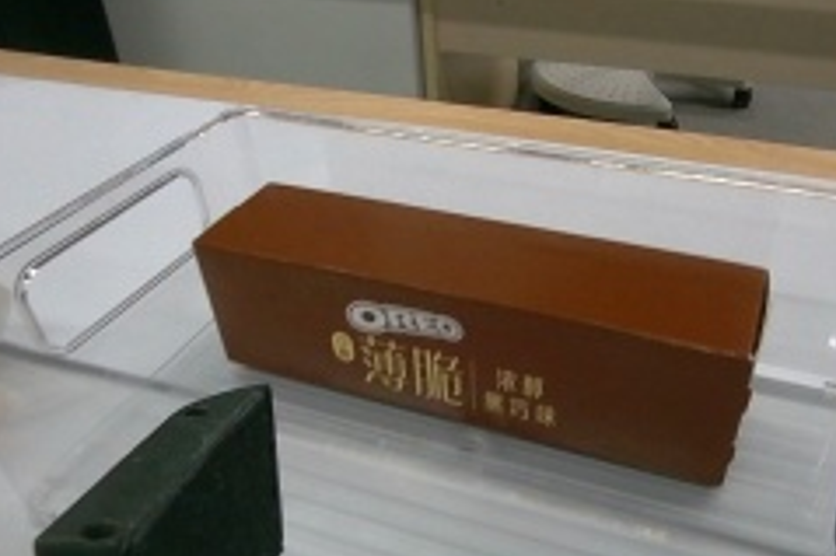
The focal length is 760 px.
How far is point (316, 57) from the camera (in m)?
1.54
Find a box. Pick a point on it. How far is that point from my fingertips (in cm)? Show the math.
Where the fingertips would meet: pixel (555, 421), depth: about 11.2 cm
Box: pixel (487, 333), depth: about 23.3 cm
Ahead = object depth - fingertip depth = 23.3 - 11.2 = 12.1 cm
Right of the fingertips: about -1.1 cm
Down from the fingertips: about -2.0 cm
Straight-line distance = sqrt(ahead^2 + right^2 + down^2) = sqrt(12.1^2 + (-1.1)^2 + (-2.0)^2) = 12.3 cm
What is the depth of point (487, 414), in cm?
25.4
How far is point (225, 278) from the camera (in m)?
0.26
